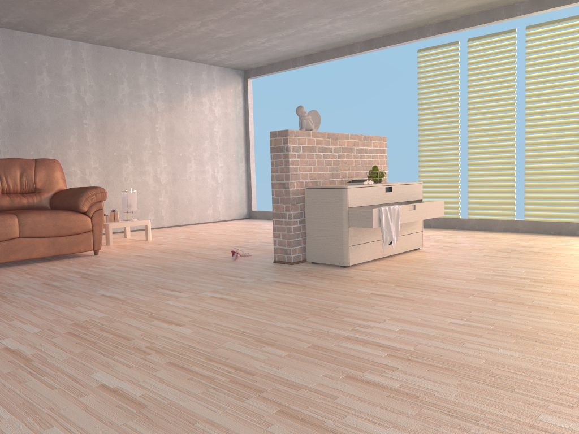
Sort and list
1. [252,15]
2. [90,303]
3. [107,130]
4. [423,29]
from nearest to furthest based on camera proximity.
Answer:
[90,303] → [252,15] → [423,29] → [107,130]

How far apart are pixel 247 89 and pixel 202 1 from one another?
3.29m

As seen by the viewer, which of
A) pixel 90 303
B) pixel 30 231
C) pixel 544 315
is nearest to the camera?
pixel 544 315

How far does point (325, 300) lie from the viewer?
278 cm

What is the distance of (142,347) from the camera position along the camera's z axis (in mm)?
2091

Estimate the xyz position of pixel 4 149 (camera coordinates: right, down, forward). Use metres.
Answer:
(-3.26, -0.77, 5.73)

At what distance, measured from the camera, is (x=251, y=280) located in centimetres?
340

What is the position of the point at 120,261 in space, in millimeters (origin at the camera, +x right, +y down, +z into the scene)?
(-1481, 388, 4385)

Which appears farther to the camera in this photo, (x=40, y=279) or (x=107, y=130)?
(x=107, y=130)

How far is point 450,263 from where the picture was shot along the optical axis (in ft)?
12.5

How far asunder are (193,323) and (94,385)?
28.9 inches

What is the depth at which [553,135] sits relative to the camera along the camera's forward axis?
5253 millimetres

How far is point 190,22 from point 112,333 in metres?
4.37

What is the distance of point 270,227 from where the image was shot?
274 inches

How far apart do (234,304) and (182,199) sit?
501cm

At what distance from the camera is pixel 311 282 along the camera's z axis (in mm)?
3266

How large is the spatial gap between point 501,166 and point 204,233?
12.0ft

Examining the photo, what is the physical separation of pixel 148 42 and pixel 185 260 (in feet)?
11.5

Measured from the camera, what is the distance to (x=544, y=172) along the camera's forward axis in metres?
5.35

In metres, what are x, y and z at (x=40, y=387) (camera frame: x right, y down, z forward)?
(-0.85, 0.58, 1.72)

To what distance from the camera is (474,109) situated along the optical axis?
5.79 m

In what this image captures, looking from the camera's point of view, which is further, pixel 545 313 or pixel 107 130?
pixel 107 130
